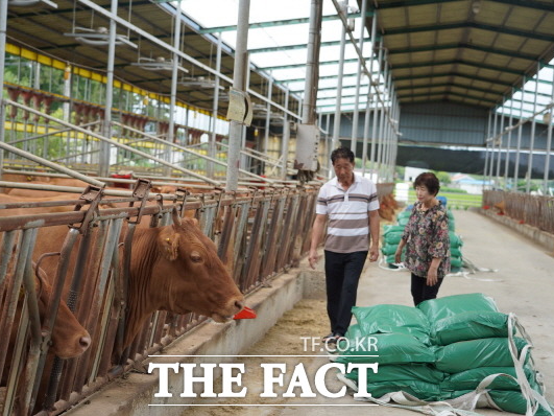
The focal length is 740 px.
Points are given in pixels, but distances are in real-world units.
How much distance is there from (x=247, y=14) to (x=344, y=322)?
10.00 feet

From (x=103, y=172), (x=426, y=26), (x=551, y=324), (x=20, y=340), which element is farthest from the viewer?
(x=426, y=26)

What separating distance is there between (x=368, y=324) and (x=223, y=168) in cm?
2673

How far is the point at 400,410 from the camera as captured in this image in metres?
4.91

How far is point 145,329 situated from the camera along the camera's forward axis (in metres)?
4.33

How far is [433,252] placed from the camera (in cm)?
635

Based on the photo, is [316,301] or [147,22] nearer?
[316,301]

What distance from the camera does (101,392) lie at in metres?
3.76

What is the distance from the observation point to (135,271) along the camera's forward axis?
397 centimetres

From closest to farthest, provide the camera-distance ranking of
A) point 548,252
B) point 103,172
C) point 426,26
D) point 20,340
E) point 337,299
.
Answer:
point 20,340
point 337,299
point 103,172
point 548,252
point 426,26

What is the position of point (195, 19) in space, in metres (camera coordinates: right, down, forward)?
(-2.30, -5.32, 20.83)

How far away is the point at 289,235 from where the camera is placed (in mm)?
8958

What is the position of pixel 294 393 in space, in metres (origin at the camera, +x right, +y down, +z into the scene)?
(0.13, 1.32, 5.29)

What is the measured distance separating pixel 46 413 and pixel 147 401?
87cm

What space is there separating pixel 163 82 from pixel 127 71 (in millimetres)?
2696

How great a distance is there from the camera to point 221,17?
2049 cm

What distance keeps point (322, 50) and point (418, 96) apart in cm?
2114

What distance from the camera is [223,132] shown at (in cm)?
3992

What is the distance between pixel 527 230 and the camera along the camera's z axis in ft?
75.0

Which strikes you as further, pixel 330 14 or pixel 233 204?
pixel 330 14

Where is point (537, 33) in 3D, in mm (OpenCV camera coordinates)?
(8437, -5620, 24087)

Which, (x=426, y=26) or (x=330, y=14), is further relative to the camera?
(x=426, y=26)

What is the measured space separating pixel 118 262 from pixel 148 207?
38 centimetres
